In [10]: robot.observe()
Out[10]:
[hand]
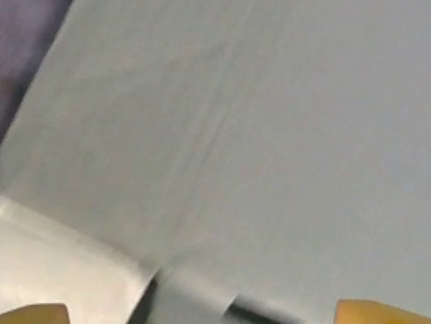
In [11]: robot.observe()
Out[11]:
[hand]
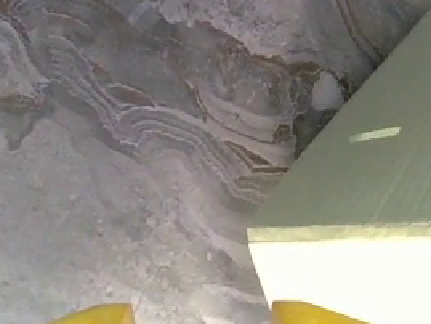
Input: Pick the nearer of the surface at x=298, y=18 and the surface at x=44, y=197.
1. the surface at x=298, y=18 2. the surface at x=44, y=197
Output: 2
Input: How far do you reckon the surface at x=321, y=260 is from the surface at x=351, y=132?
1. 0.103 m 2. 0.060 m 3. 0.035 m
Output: 2
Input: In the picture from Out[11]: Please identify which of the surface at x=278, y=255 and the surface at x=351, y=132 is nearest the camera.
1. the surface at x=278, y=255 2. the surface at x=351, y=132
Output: 1
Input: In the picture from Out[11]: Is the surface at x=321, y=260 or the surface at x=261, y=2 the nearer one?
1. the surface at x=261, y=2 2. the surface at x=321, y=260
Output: 2
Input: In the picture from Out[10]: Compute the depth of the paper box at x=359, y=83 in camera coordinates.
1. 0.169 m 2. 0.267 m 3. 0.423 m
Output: 1
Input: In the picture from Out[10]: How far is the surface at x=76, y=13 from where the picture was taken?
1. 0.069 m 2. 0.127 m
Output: 2
